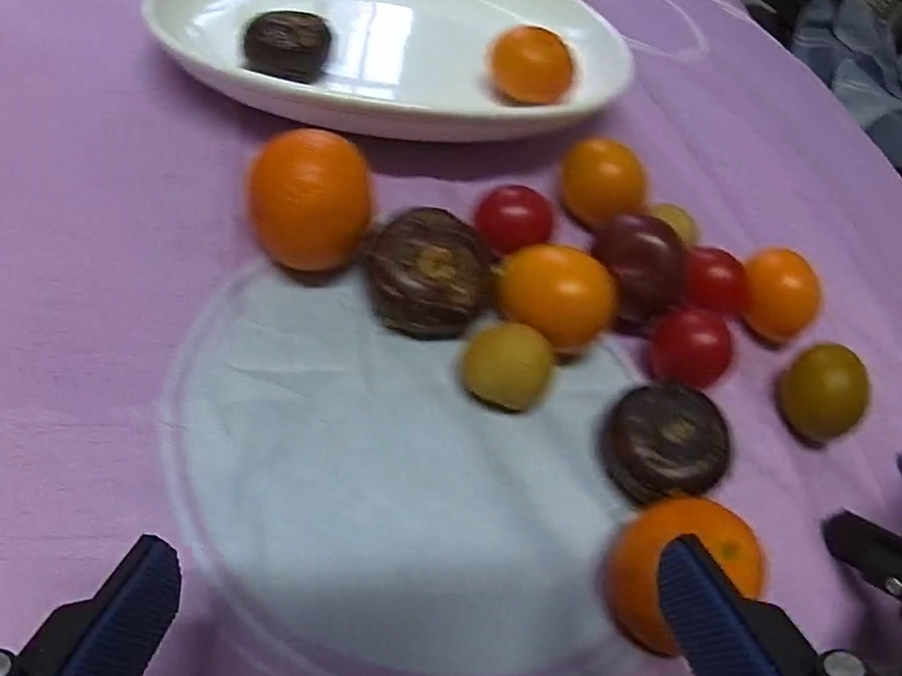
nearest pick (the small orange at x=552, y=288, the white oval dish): The small orange.
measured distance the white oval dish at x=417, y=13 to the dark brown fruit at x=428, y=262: 22 cm.
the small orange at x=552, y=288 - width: 4 cm.
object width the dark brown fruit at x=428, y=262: 4 cm.
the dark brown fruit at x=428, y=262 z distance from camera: 18 cm.
